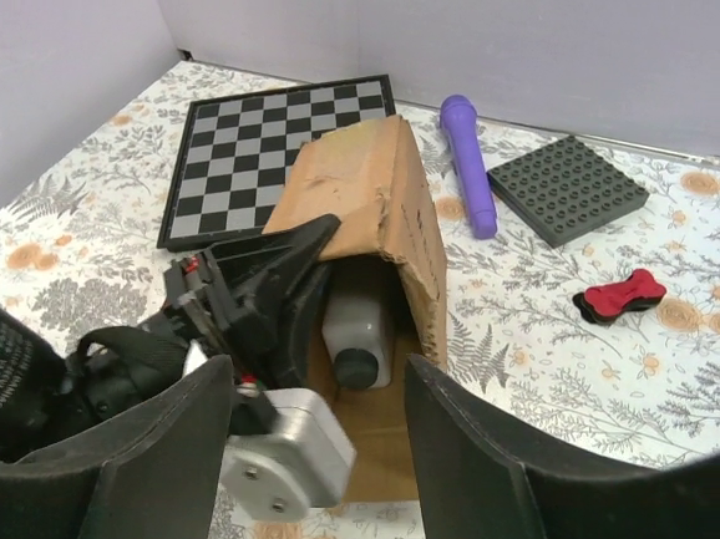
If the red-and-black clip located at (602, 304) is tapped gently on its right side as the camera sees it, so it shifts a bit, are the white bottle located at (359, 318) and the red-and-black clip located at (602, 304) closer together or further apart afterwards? Closer together
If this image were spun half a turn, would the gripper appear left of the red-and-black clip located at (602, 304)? No
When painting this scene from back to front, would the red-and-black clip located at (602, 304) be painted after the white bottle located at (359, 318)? No
